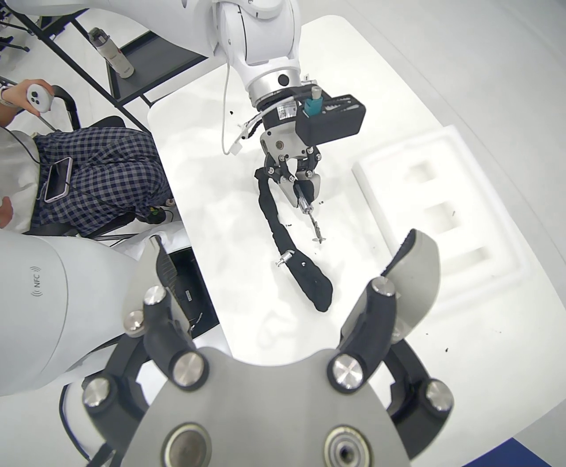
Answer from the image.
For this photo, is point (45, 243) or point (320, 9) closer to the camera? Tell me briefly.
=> Point (45, 243).
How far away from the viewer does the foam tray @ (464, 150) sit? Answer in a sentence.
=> That's 39.2 centimeters.
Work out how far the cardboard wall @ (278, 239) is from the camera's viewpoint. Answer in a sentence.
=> I don't see a cardboard wall.
